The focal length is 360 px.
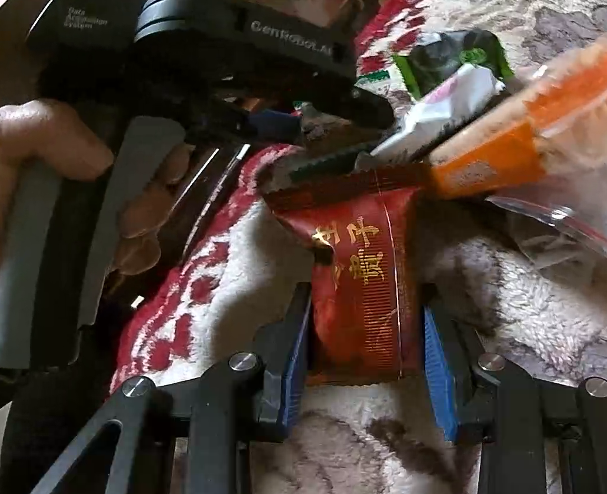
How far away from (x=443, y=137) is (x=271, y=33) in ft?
0.230

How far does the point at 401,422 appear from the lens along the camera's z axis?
5.12 inches

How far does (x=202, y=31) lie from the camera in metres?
0.090

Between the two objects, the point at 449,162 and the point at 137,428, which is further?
the point at 449,162

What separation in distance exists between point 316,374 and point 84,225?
0.092 m

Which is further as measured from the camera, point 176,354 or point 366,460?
point 176,354

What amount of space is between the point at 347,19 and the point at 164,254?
0.922 feet

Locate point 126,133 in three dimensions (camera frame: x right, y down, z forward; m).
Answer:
(-0.065, -0.038, 0.115)

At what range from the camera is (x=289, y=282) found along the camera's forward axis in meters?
0.192

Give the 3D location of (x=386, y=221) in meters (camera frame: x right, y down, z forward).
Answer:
(0.024, -0.007, 0.104)

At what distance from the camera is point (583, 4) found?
156 mm

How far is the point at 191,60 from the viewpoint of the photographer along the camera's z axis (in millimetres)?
102

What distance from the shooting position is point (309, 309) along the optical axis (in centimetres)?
10.6

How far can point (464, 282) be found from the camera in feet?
0.424

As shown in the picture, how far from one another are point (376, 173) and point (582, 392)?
86mm

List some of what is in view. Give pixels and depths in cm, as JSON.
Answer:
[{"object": "dark red foil snack packet", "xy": [363, 271], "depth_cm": 10.0}]

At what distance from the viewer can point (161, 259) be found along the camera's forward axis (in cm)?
28.8

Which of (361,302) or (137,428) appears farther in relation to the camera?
(361,302)
